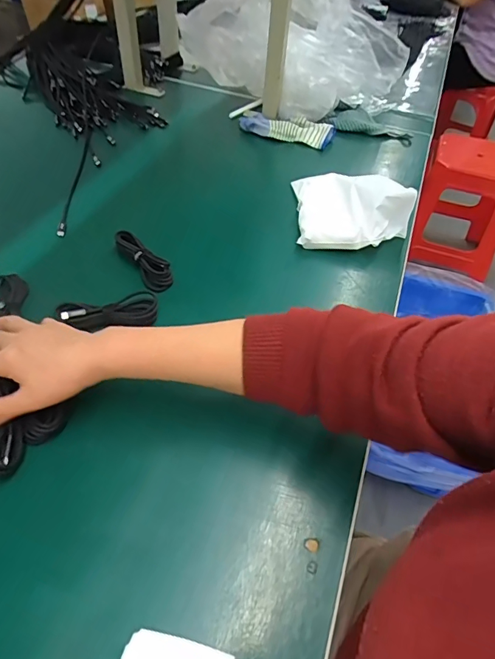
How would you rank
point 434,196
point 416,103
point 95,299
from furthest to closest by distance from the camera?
point 434,196, point 416,103, point 95,299

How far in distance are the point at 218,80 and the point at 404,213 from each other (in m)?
0.537

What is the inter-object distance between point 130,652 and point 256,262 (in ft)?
1.934

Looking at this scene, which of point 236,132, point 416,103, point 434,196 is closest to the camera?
point 236,132

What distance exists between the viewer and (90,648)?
12.46 inches

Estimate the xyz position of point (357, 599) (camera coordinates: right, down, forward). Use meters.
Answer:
(0.101, 0.247, 0.399)

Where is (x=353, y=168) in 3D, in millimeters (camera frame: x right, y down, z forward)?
(219, -332, 855)

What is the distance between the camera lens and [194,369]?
1.242 ft

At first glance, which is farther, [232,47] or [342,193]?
[232,47]

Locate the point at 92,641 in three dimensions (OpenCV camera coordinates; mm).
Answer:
(-111, 224, 320)

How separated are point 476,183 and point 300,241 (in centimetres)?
127.1

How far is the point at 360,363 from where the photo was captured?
305 millimetres

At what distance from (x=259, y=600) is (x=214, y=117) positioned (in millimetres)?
878

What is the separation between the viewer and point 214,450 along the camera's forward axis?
0.415 meters

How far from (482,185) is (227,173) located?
1.138m

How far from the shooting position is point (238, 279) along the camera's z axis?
80.0 cm

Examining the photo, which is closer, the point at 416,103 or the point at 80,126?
the point at 80,126

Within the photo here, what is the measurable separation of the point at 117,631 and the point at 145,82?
1033mm

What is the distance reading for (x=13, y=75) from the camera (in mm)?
993

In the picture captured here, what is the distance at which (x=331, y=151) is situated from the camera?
33.13 inches

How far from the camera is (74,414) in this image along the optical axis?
41.9 cm

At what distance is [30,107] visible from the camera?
880 millimetres

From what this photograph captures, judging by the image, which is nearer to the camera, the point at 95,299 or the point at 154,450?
the point at 154,450
